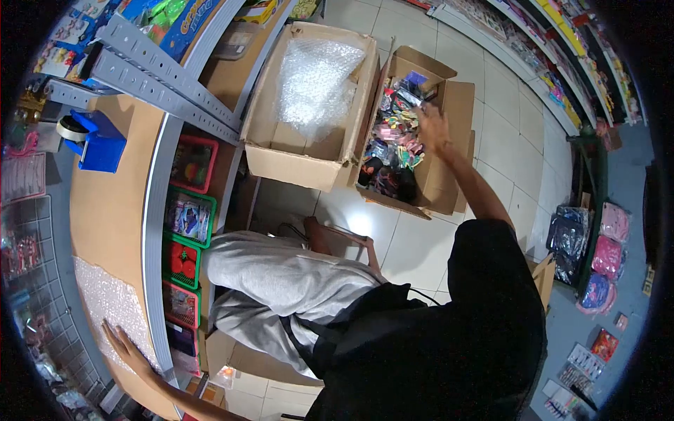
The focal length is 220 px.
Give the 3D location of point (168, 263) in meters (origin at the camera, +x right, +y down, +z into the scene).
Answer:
(-0.460, 0.140, 0.478)

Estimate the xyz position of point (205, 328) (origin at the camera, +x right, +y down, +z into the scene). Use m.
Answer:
(-0.406, 0.375, 0.548)

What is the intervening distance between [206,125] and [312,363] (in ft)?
1.782

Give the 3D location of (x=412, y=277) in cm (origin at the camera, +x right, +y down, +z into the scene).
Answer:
(42.6, 32.5, 102.4)

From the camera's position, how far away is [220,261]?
44.0 centimetres

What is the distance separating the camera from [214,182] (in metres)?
0.482

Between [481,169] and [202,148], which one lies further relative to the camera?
[481,169]

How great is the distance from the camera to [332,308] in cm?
41.8

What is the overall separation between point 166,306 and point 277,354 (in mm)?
385

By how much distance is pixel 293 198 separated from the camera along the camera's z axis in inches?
36.54

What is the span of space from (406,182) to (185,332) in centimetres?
82.8

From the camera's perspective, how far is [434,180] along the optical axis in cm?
50.1

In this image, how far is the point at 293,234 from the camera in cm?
95.2

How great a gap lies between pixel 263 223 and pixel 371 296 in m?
0.653

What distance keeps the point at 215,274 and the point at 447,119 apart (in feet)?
2.258

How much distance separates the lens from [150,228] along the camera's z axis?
9.18 inches

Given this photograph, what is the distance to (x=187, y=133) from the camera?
1.422ft

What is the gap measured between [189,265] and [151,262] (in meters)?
0.296

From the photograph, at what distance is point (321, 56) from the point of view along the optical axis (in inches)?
16.89

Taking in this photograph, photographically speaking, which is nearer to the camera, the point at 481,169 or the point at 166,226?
the point at 166,226
